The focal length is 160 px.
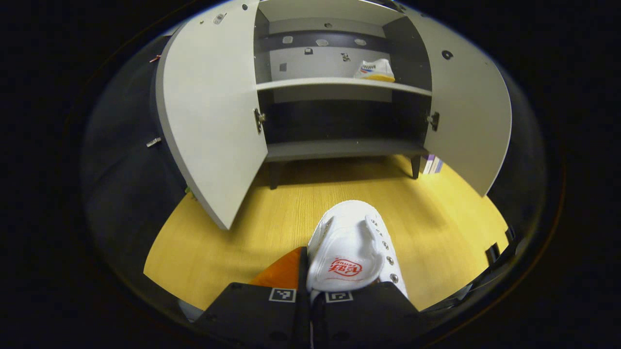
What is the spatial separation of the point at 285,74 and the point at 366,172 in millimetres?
508

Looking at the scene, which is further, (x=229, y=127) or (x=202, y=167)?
(x=229, y=127)

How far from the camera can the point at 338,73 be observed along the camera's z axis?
18.13 inches

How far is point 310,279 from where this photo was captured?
3.19 inches

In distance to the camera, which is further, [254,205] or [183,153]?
[254,205]

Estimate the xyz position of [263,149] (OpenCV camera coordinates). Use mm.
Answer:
(-109, -72, 351)

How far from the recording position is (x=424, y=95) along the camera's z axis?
0.971 feet

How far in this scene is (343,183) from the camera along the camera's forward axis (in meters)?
0.458

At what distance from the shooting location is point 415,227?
0.287 m

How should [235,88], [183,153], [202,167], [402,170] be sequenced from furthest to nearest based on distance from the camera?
[402,170] → [235,88] → [202,167] → [183,153]

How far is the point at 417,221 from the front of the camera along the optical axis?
0.301m

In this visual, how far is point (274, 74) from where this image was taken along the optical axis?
0.463 meters

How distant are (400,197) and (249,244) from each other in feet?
1.362

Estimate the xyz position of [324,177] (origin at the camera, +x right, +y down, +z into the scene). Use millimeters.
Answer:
(50, 6, 496)

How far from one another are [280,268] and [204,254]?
30.7cm

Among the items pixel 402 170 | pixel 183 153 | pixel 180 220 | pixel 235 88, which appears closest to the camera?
pixel 183 153

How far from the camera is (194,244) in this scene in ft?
0.924

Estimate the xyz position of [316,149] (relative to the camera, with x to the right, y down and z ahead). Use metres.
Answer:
(0.018, -0.076, 0.388)

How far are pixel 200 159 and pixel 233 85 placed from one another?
155 millimetres

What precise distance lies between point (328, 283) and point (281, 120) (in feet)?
2.005

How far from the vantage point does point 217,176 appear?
17.2 cm

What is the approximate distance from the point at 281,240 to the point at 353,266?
251 mm

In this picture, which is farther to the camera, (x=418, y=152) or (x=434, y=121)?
(x=418, y=152)
